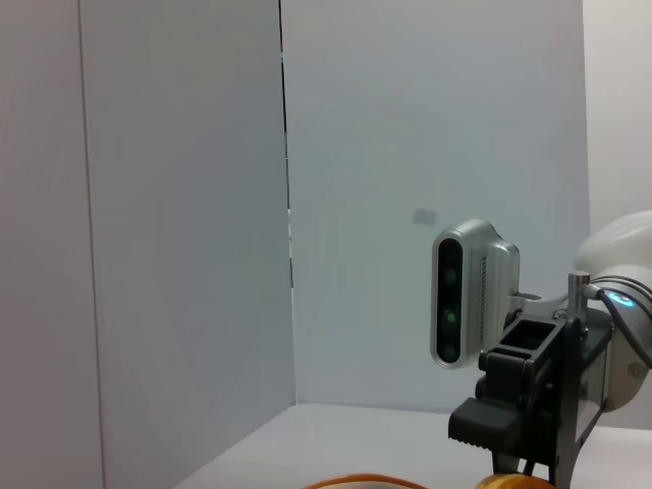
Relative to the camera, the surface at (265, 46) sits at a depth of 890 mm.
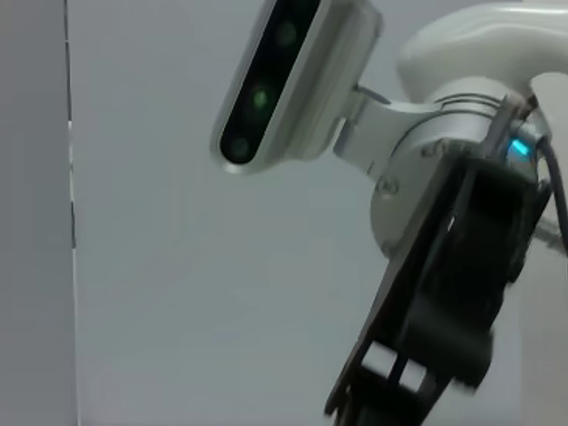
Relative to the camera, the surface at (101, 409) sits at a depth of 910 mm.
